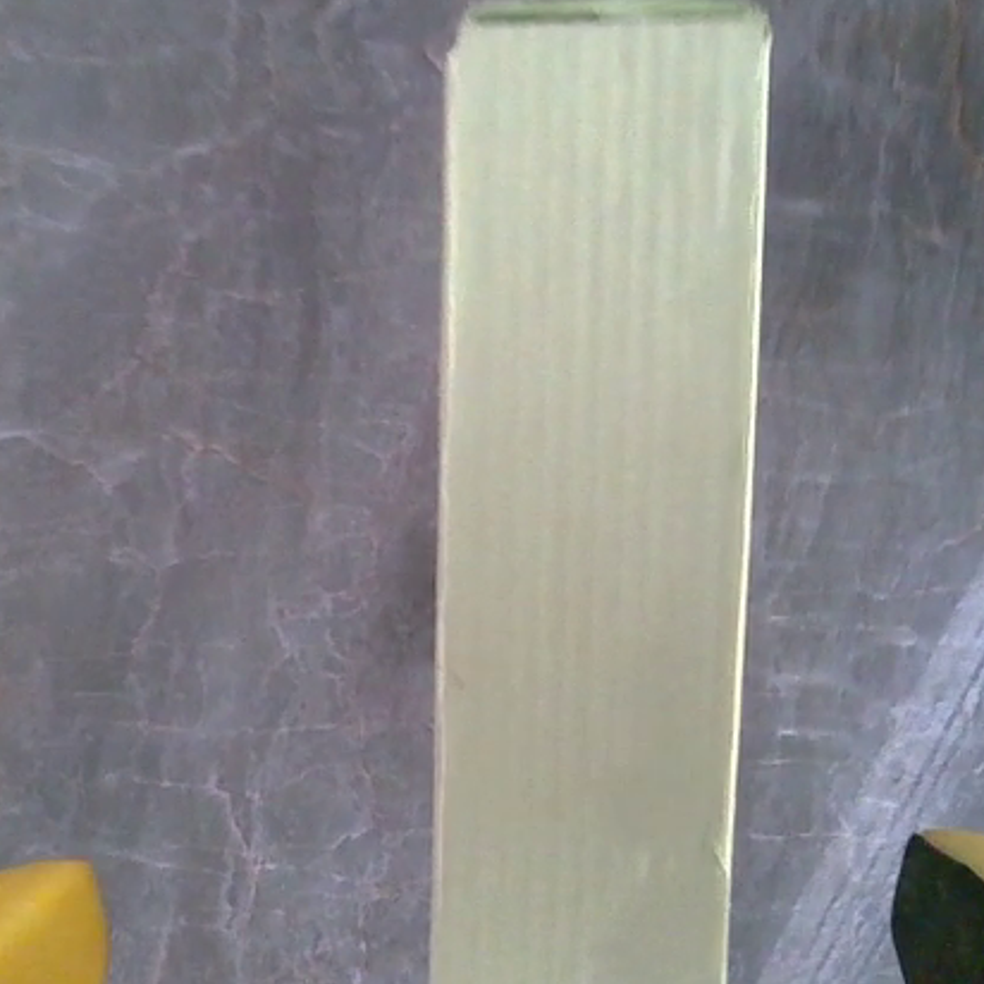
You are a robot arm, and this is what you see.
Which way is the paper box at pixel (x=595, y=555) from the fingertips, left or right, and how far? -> 1.3 centimeters right
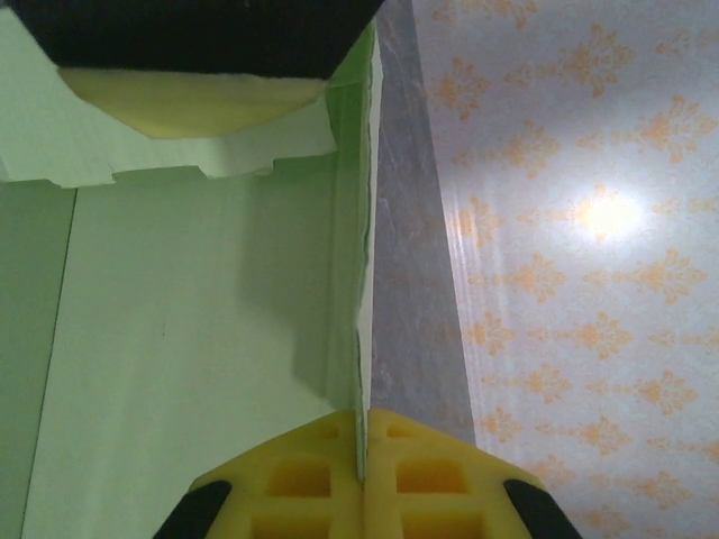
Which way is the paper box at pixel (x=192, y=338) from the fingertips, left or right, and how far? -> 5.8 centimeters left
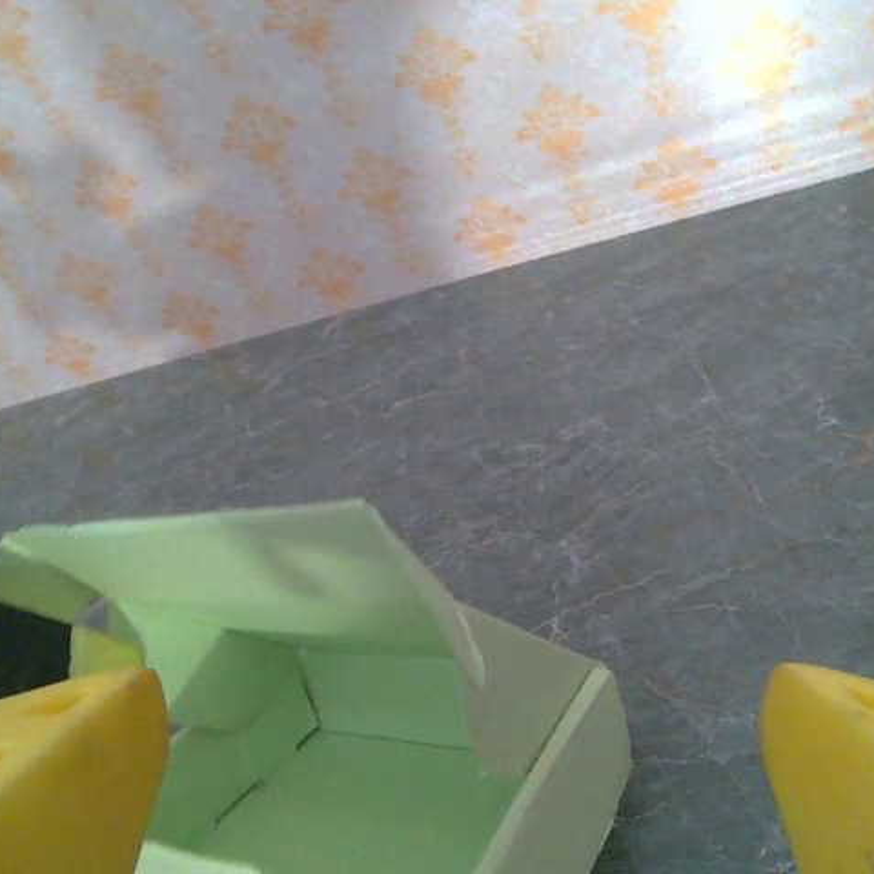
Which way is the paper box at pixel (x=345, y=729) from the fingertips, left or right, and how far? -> 4.7 centimeters left
